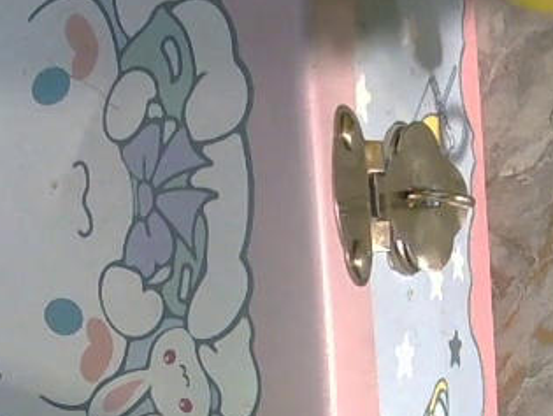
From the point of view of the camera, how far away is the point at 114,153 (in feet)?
0.300

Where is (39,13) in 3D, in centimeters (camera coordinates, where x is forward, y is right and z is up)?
(9.8, -3.4, 2.8)

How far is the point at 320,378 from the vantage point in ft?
0.245

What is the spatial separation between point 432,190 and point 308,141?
3.1cm

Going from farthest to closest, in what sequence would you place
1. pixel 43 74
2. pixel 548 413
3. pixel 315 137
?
pixel 548 413
pixel 43 74
pixel 315 137

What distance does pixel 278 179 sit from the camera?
78mm

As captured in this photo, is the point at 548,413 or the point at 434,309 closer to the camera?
the point at 434,309

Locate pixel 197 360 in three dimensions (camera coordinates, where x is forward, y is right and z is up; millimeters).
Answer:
(83, -10, -19)

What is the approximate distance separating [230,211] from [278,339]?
1.6cm

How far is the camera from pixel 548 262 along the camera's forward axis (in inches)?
5.30

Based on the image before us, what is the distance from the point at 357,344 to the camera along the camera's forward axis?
3.11 inches

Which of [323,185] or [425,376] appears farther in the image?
[425,376]

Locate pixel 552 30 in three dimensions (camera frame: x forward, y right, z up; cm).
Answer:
(13.4, 5.4, 3.4)

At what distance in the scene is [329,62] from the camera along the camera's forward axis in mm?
78

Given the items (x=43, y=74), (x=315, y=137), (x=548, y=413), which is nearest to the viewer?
(x=315, y=137)

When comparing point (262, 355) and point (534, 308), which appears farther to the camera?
point (534, 308)

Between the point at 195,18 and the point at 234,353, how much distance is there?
0.132 ft

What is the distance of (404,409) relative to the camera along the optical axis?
9.5cm

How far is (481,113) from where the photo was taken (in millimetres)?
141

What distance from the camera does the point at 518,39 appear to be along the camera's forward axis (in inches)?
5.42

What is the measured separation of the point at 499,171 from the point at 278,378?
0.267 feet

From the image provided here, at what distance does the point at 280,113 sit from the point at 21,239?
4.6 cm

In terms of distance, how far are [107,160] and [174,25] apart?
20 millimetres
